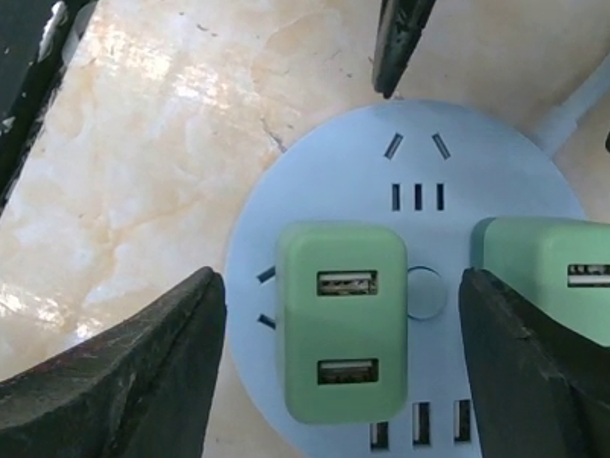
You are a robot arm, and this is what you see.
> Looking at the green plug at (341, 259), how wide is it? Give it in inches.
1.0 in.
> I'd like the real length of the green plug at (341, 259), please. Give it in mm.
40 mm.
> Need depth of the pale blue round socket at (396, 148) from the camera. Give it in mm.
182 mm.
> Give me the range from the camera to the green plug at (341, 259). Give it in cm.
13.3 cm.
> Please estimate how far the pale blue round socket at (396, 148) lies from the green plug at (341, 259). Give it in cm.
5.8 cm.
